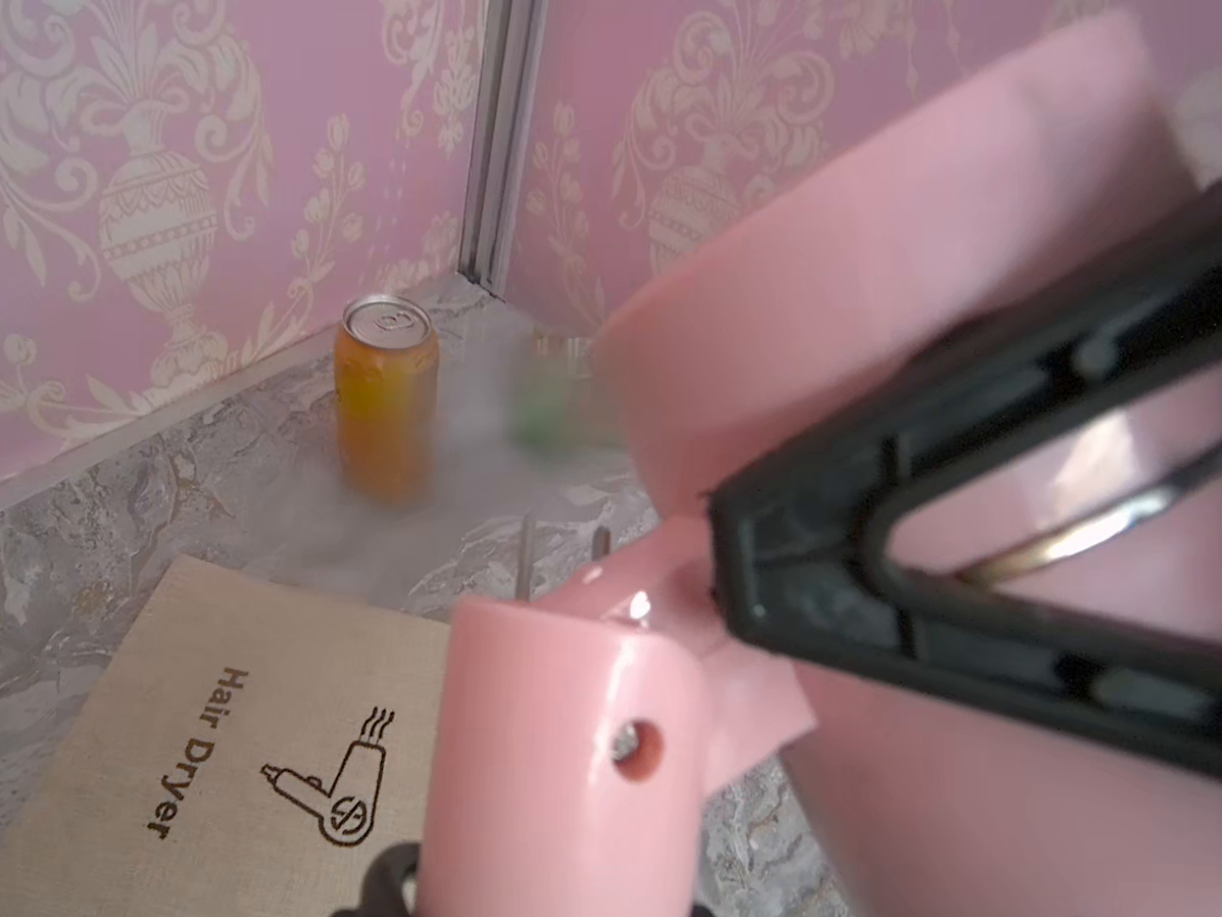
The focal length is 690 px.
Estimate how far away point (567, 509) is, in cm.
51.1
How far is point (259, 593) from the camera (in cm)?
41.7
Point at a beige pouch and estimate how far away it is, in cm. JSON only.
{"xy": [235, 780], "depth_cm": 35.1}
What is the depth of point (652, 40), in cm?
53.3
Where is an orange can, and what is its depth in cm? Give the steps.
Location: (384, 346)
Endpoints: (337, 395), (435, 401)
Span in pixels = √((435 - 337)² + (401 - 395)²) = 98 px
Actual span ≈ 6.1 cm
Distance = focal length · actual span / span in pixels = 690 · 6.1 / 98 = 42.9 cm
